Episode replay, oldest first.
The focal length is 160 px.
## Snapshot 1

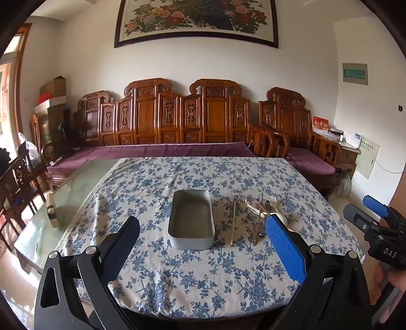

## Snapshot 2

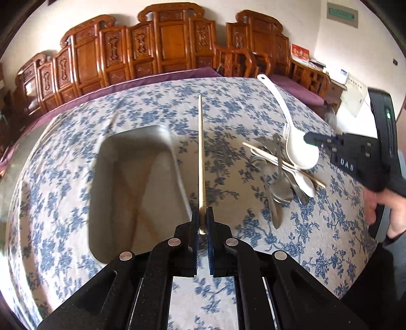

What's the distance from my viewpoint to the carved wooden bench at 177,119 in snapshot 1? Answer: 1.46 m
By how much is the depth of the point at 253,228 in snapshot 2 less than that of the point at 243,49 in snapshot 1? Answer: 1.02 m
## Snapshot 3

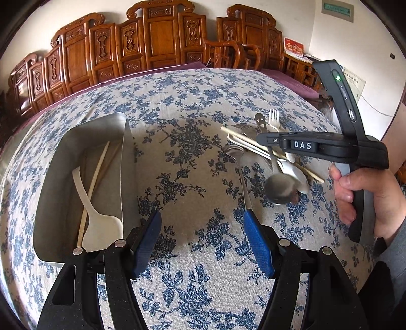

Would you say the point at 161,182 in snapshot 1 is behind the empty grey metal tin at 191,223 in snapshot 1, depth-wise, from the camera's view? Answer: yes
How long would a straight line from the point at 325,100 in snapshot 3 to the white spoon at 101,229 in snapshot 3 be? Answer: 1.89 m
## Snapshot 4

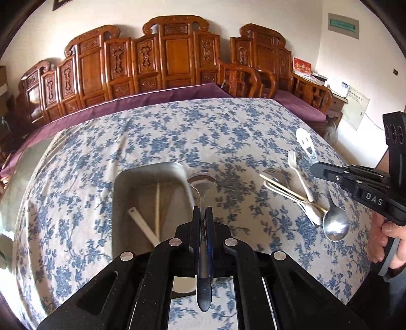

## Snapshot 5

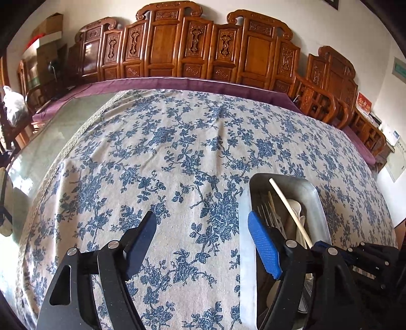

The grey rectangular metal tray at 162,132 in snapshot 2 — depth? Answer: 0.25 m
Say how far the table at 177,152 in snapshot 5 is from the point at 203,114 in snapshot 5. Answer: 0.17 m
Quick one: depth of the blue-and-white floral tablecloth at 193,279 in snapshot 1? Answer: 0.30 m
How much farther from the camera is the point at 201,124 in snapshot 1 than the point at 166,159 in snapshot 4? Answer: 1.13 m
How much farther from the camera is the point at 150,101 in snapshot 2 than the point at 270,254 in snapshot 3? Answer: 0.36 m
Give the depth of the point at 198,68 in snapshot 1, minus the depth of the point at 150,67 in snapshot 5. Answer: 0.38 m
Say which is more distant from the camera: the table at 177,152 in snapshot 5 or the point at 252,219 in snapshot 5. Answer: the table at 177,152 in snapshot 5
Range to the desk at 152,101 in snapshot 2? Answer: 0.42 m
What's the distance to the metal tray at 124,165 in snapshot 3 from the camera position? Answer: 0.15 m
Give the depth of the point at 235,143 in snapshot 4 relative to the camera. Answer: 0.40 m
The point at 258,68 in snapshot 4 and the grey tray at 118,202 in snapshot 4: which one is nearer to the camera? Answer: the grey tray at 118,202 in snapshot 4
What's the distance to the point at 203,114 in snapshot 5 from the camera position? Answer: 0.40 m
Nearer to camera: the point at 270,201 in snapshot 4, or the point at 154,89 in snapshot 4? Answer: the point at 270,201 in snapshot 4
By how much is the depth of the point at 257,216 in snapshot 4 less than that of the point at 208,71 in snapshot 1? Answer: 1.08 m
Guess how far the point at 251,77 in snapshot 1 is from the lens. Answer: 1.36 m
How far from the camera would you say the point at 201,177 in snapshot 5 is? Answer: 0.26 m
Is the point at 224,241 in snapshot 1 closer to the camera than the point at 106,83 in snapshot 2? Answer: yes
